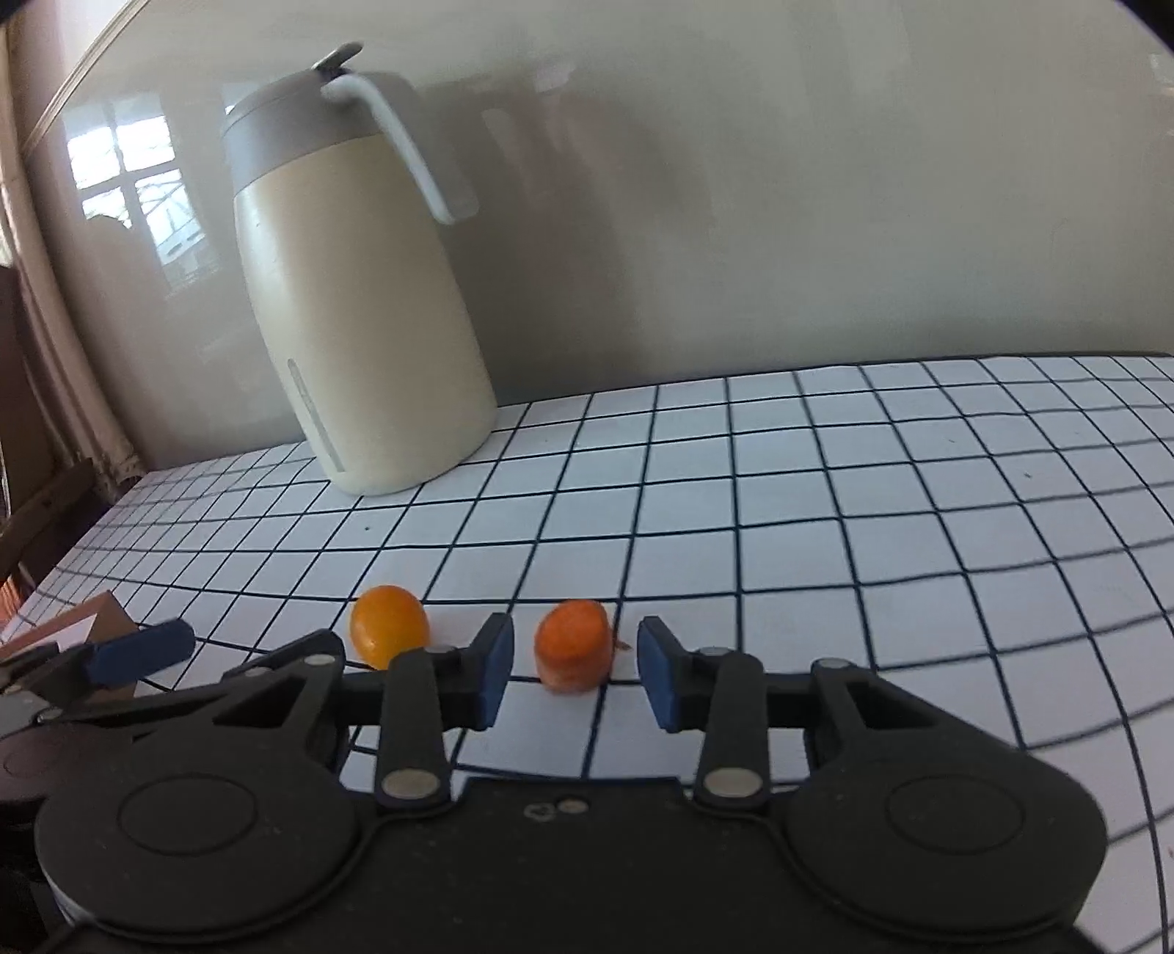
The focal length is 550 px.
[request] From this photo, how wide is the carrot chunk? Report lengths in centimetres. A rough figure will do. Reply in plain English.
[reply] Around 3 cm across.
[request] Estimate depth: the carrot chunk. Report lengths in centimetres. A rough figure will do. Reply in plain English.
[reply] That's 18 cm.
